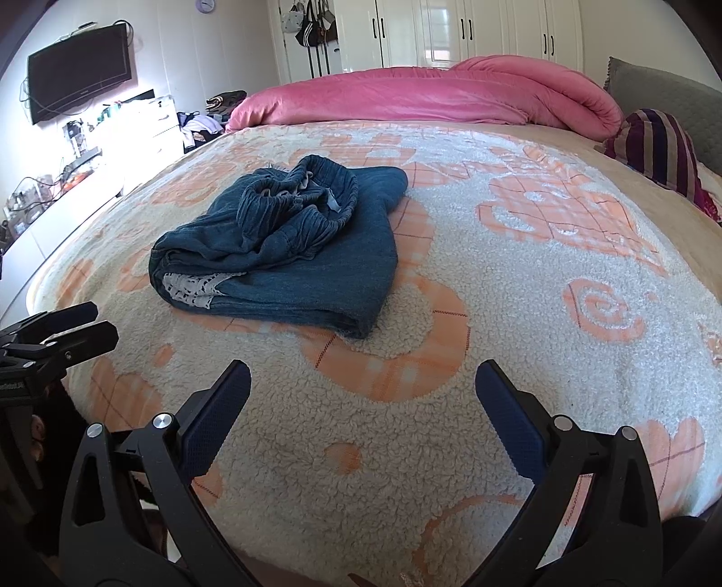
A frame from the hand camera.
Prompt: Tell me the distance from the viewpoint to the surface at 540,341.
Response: 136 millimeters

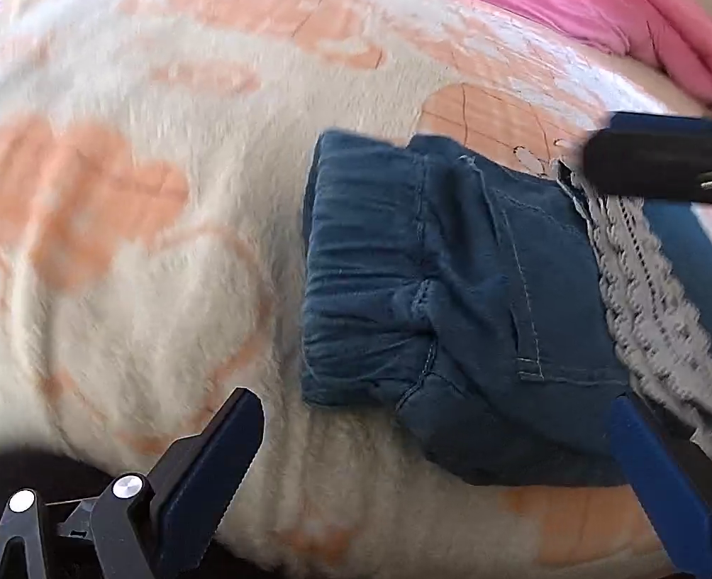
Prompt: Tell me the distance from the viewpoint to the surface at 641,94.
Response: 611 millimeters

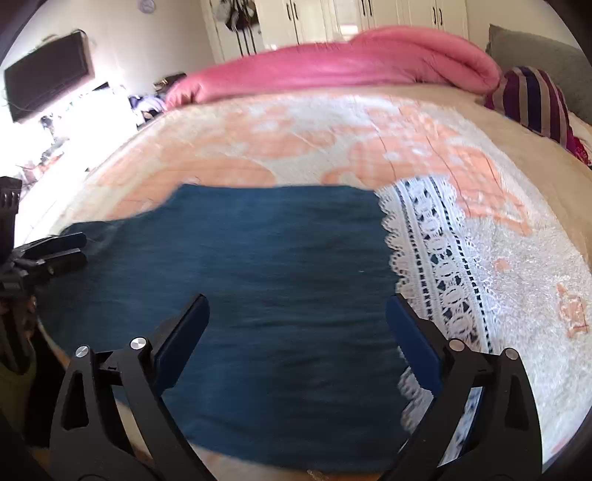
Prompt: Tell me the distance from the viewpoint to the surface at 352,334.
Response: 117 millimeters

